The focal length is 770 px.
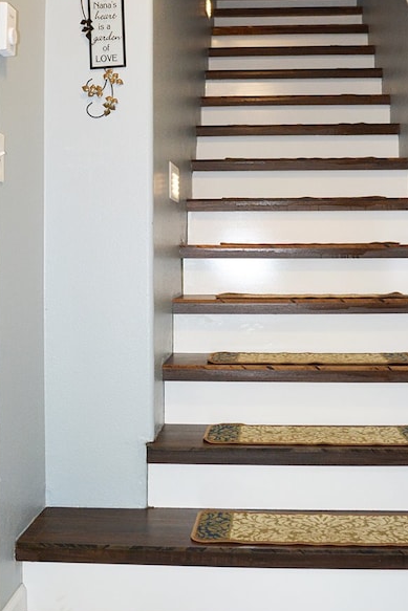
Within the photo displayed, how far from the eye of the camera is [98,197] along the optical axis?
7.15 ft

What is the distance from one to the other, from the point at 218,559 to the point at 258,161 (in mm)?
1831

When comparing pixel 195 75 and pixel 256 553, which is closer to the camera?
pixel 256 553

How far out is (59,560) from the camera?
2007 millimetres

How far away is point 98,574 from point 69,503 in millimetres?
282

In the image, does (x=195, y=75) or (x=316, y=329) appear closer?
(x=316, y=329)

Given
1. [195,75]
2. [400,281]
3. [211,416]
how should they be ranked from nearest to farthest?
1. [211,416]
2. [400,281]
3. [195,75]

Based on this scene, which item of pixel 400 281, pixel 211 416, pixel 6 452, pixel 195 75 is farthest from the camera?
pixel 195 75

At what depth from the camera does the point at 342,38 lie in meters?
4.39

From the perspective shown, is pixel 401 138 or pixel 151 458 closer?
pixel 151 458

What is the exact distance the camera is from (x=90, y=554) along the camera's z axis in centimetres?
199

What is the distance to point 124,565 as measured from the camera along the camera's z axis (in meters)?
1.99

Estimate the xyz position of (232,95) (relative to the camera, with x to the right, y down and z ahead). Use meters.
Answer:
(0.15, -1.09, 3.92)

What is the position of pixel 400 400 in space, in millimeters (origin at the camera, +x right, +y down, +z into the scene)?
(605, 292, 2408)

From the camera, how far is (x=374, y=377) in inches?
93.4

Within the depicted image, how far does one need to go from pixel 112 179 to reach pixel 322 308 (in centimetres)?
89

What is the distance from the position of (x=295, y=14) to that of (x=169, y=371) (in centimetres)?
306

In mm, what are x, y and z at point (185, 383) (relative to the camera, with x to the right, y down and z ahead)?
(-59, 242, 2459)

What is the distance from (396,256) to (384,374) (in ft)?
2.23

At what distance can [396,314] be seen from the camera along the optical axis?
2675 mm

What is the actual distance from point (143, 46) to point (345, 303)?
1.10 m

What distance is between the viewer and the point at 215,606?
2.00m

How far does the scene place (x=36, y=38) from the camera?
2.09 meters
